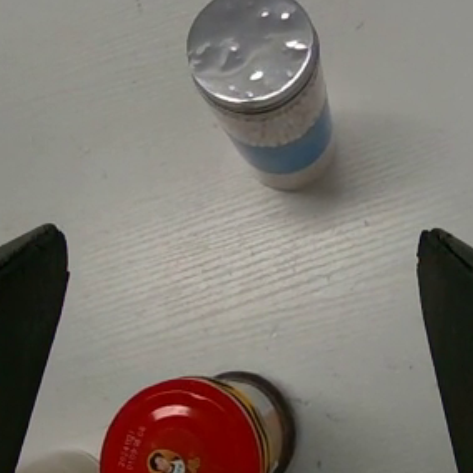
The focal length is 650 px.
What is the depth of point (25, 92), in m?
0.47
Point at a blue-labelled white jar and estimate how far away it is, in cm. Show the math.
Location: (252, 42)
Edges: (212, 107), (321, 70)
Span in the image = sqrt((321 - 212)^2 + (107 - 70)^2) = 115 px
Real span: about 5.0 cm
Distance from the camera = focal length * real span / span in the image = 650 * 5.0 / 115 = 28.3 cm
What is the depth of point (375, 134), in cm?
41.8
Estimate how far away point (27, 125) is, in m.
0.46
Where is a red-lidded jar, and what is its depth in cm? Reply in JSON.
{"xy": [195, 447], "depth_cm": 25.5}
